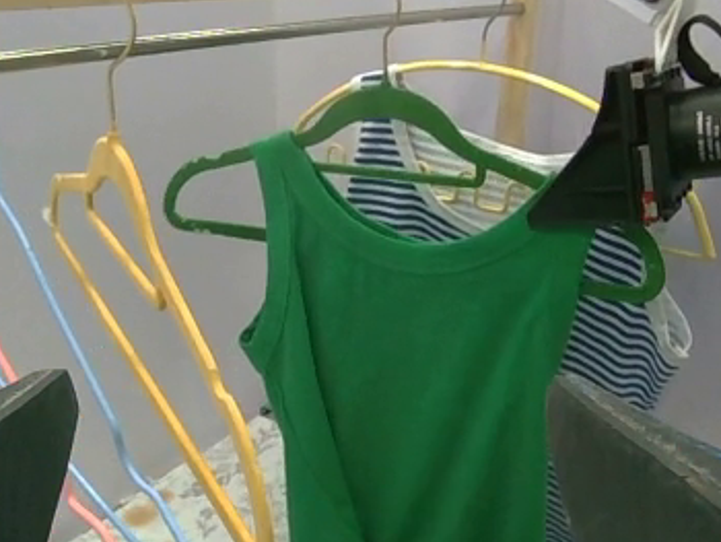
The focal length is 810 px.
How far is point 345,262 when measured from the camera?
0.634m

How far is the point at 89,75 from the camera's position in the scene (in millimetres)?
798

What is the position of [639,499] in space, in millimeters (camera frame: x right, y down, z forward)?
(37, 31, 109)

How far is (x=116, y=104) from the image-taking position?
32.73 inches

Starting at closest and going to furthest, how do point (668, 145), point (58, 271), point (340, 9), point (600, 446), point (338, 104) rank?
point (600, 446) → point (668, 145) → point (338, 104) → point (58, 271) → point (340, 9)

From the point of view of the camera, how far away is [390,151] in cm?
73.4

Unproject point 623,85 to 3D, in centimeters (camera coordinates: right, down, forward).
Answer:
(15.8, -11.2, 50.0)

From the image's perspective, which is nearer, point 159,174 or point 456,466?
point 456,466

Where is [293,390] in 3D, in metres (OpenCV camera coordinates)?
(-0.056, 0.099, 0.663)

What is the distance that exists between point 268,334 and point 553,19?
0.392 meters

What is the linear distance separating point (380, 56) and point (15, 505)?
0.833 metres

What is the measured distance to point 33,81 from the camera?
2.456ft

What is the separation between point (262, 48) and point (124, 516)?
579 mm

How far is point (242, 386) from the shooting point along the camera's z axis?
110.2cm

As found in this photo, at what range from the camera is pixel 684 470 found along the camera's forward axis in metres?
0.099

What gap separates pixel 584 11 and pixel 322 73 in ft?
1.074

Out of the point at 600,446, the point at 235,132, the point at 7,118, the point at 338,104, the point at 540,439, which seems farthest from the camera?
the point at 235,132

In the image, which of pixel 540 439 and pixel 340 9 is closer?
pixel 540 439

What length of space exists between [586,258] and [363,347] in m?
0.186

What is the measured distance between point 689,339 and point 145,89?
58.8 cm

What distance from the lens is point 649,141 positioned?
1.626 ft

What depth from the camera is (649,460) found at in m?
0.106

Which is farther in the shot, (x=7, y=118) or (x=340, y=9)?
(x=340, y=9)
